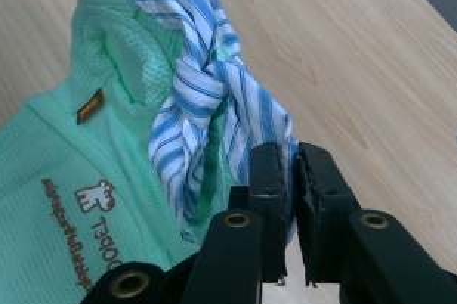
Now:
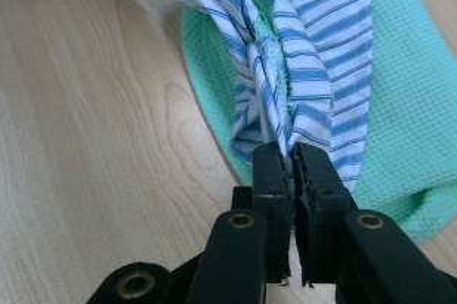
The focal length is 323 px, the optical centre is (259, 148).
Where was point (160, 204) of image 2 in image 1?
out of view
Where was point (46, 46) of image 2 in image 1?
out of view
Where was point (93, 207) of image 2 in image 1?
out of view
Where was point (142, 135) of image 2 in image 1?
out of view
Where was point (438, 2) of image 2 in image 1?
hidden
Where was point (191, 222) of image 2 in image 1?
out of view
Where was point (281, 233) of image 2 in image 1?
on the gripper
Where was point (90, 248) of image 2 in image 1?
out of view
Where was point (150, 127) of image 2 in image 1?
out of view
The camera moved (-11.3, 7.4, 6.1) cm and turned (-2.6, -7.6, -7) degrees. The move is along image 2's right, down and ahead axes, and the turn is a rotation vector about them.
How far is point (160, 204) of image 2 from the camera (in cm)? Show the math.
Match in image 1: out of view, so can't triangulate
Estimated depth ≈ 13.4 cm
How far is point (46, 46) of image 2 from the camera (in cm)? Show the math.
Match in image 1: out of view, so can't triangulate
Estimated depth ≈ 14.8 cm
